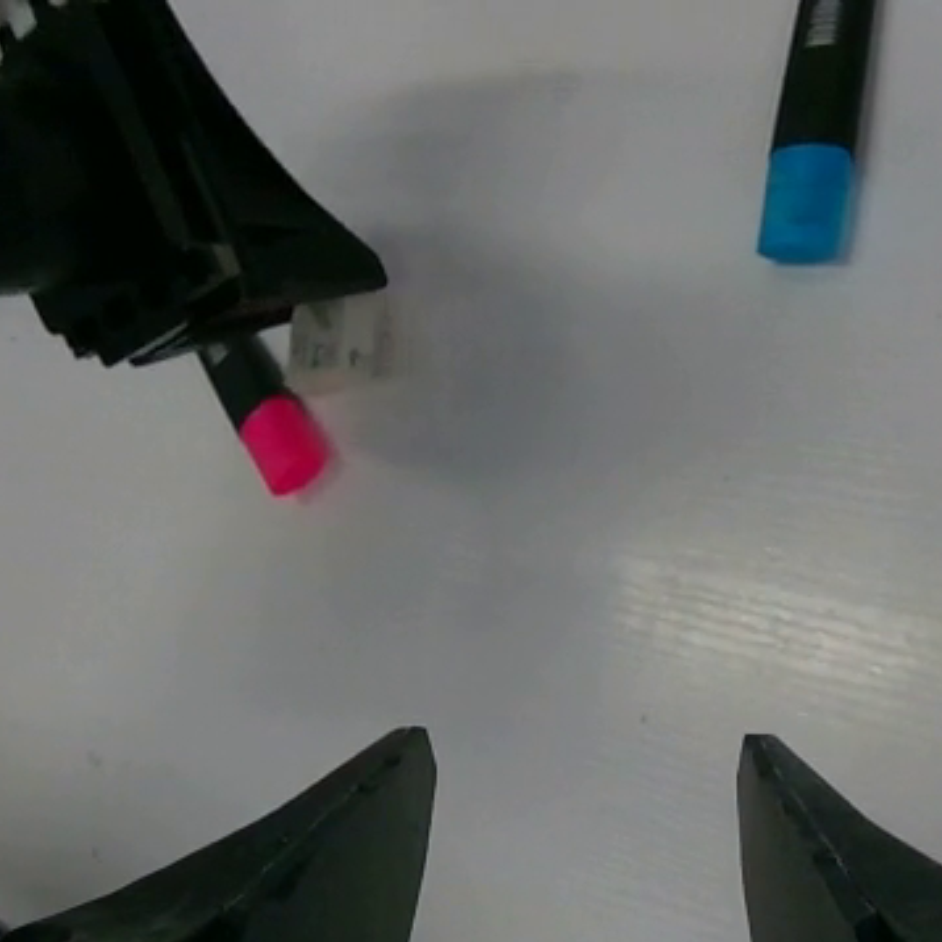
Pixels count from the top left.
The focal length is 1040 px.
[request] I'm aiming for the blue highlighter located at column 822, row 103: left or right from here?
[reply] Right.
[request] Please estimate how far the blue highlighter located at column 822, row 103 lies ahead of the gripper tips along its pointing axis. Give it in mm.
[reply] ~252 millimeters.
